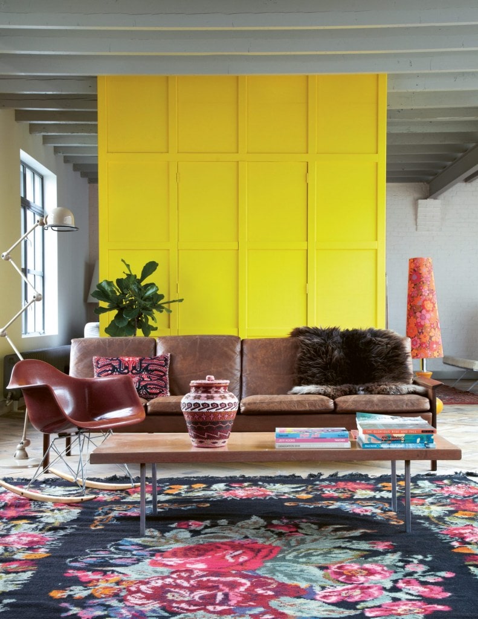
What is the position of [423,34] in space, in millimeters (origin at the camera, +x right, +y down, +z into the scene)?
(1647, -2454, 5824)

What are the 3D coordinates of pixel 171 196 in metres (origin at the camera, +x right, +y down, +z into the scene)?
(-0.70, -1.17, 6.76)

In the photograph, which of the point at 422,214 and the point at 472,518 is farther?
the point at 422,214

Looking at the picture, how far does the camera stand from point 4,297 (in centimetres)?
725

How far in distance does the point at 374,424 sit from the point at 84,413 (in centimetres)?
185

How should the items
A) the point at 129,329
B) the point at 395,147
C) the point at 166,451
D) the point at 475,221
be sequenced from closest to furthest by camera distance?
the point at 166,451
the point at 129,329
the point at 395,147
the point at 475,221

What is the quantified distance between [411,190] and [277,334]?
19.2 ft

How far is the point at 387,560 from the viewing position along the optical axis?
245 centimetres

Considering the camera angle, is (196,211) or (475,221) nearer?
(196,211)

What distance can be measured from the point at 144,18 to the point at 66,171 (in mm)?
5095

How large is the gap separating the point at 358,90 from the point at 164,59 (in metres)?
2.03

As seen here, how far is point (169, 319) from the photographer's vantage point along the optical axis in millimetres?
6836

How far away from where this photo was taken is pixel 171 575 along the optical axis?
231 centimetres

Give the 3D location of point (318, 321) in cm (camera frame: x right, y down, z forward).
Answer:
(84, 13, 683)

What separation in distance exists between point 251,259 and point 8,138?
3.23m

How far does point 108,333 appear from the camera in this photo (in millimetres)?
6160

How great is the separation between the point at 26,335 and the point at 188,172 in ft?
10.4

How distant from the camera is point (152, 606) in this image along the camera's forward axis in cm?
206

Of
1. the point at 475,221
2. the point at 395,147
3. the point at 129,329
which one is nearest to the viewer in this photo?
the point at 129,329

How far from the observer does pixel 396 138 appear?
8.98 meters

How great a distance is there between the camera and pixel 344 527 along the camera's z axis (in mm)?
2869

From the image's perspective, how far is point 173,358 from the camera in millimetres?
4781
